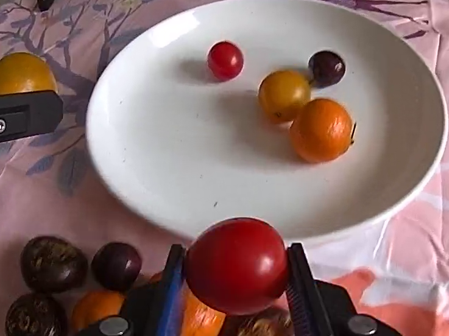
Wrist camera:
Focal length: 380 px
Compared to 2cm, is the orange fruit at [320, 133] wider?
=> Yep.
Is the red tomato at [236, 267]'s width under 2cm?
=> Nope.
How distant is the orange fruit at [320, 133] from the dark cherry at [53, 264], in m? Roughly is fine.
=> About 0.17m.
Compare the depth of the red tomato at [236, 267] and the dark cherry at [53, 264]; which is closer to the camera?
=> The red tomato.
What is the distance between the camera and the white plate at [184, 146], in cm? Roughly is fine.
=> About 26cm.
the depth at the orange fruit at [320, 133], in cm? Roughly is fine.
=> About 21cm.
